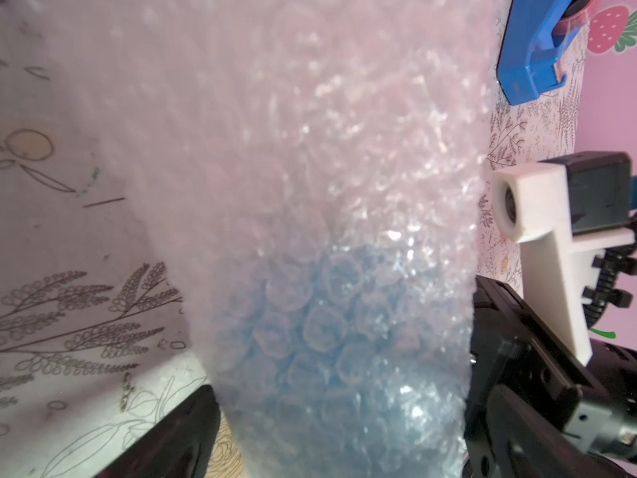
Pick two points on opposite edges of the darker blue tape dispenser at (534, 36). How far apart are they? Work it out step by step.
True span ≈ 5.5 cm
Edges: (506, 30), (568, 45)
Span in pixels = √((568 − 506)² + (45 − 30)²) = 64 px
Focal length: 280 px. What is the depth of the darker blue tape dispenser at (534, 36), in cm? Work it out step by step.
Depth = focal length × true span / span in pixels = 280 × 5.5 / 64 = 24.1 cm
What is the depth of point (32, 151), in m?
0.08
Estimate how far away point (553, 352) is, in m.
0.14
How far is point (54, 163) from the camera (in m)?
0.08
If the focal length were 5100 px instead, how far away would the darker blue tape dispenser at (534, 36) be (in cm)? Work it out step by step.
Depth = focal length × true span / span in pixels = 5100 × 5.5 / 64 = 438.3 cm
